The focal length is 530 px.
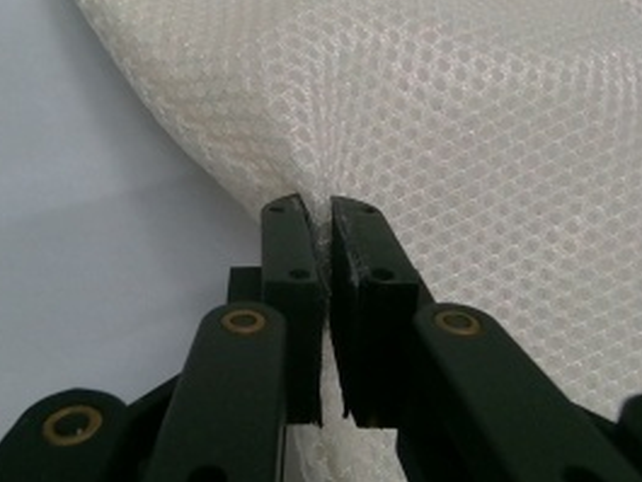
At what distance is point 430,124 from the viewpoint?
0.153 m

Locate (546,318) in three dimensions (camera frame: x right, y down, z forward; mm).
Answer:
(65, 22, 160)

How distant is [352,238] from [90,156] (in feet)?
0.269

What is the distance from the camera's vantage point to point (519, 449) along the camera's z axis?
0.056 metres

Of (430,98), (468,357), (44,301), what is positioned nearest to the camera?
(468,357)

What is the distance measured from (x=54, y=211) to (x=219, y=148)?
0.150 ft

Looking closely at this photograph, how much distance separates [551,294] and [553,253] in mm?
12

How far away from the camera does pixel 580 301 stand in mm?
166

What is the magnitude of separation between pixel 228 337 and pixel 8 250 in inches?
3.25

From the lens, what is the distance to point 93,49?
0.475 feet

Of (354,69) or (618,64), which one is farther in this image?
(618,64)

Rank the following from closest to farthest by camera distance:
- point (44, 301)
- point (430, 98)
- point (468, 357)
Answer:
point (468, 357)
point (44, 301)
point (430, 98)

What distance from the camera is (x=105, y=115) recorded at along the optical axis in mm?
141

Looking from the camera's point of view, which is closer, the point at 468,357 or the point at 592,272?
the point at 468,357

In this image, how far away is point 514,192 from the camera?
0.164 metres

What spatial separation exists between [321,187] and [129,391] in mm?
68

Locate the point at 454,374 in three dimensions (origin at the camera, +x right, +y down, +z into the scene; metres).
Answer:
(0.016, 0.016, 0.067)

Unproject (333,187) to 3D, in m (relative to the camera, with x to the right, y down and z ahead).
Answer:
(0.003, -0.013, 0.131)

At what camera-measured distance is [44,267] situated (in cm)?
12.4

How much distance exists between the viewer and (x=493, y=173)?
16.2 cm

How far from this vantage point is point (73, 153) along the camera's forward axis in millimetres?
134

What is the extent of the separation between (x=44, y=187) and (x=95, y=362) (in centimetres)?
4.6
